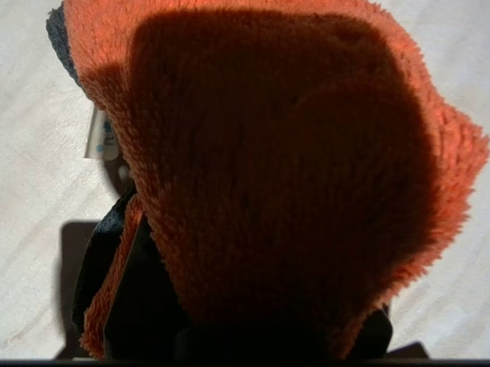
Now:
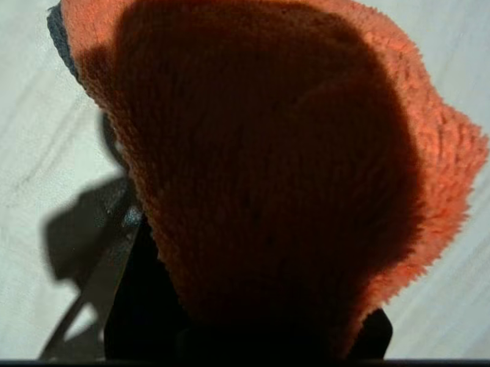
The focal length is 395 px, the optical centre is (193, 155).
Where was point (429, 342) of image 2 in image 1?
out of view
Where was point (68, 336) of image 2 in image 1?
out of view
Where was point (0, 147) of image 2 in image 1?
out of view
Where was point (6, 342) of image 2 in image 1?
out of view
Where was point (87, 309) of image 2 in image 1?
out of view
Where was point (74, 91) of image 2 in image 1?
hidden
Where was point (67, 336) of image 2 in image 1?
out of view
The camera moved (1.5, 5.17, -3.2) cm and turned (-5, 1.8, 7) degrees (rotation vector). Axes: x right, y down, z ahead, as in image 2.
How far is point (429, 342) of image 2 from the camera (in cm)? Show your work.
Same point in image 1: out of view, so can't triangulate
Depth by eye: about 19.3 cm
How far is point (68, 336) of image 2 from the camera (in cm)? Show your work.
Same point in image 1: out of view, so can't triangulate
Depth by eye: about 19.5 cm
